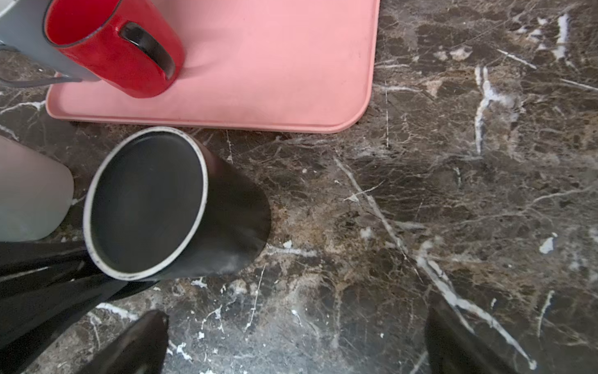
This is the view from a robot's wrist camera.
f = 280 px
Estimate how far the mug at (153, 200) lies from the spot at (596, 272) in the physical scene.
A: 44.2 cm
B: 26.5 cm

B

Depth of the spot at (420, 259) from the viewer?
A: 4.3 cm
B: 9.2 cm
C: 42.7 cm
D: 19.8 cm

D

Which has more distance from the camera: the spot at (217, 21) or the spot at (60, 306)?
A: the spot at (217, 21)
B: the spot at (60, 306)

A

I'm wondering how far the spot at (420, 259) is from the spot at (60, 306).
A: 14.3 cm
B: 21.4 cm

B

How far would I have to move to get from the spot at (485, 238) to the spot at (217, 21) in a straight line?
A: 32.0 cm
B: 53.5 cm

A

